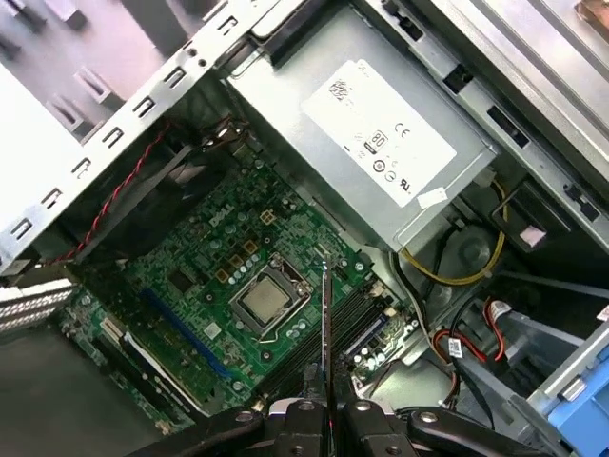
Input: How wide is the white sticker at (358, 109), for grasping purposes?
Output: A gripper closing on the white sticker at (358, 109) needs an opening of about 4.2 cm.
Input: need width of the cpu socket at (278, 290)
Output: The cpu socket at (278, 290) measures 4.7 cm across.
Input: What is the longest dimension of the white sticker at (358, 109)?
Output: The longest measurement of the white sticker at (358, 109) is around 7.7 cm.
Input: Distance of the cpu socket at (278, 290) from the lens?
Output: From the lens, the cpu socket at (278, 290) is about 34.1 cm away.
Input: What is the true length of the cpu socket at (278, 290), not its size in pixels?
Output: Based on the photo, the length of the cpu socket at (278, 290) is estimated at 6.5 cm.
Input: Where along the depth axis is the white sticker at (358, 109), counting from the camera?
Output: From the look of it, the white sticker at (358, 109) is 20.4 cm from the camera.
